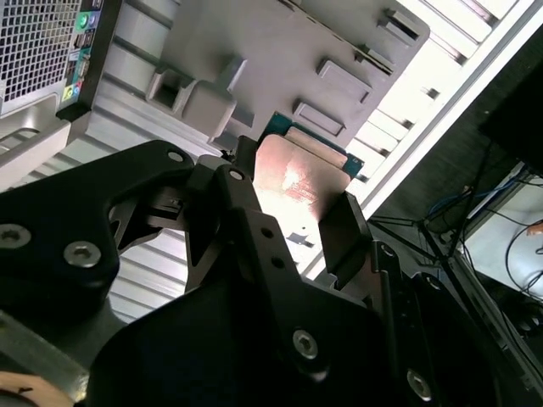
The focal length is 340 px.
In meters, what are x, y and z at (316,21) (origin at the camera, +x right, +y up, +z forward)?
(0.043, 0.166, 0.307)

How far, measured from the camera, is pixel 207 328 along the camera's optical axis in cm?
6.4

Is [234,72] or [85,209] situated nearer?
[85,209]

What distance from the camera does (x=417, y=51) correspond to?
32.7cm

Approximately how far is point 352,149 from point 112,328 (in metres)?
0.360

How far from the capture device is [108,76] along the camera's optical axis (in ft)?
1.153

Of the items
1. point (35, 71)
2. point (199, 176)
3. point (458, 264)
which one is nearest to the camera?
point (199, 176)

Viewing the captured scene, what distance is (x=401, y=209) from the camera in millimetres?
1425

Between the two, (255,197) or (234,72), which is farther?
(234,72)

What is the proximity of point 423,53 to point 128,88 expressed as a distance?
30.7cm

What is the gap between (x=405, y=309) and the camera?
8.7 cm

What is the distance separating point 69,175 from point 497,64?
0.403 m

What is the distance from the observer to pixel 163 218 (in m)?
0.104

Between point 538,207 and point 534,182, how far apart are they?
124 mm

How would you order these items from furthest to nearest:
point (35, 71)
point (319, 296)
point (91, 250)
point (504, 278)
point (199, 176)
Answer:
point (504, 278)
point (35, 71)
point (199, 176)
point (319, 296)
point (91, 250)

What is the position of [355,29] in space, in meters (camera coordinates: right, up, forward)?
(0.081, 0.164, 0.318)

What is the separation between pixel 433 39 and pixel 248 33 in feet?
0.593

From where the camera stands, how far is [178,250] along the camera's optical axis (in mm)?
476

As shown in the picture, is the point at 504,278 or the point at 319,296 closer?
the point at 319,296

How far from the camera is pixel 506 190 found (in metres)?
1.214

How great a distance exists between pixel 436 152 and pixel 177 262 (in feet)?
3.750

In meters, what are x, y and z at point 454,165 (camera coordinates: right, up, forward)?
(0.724, 0.142, 1.313)

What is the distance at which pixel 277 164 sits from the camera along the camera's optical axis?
140 mm
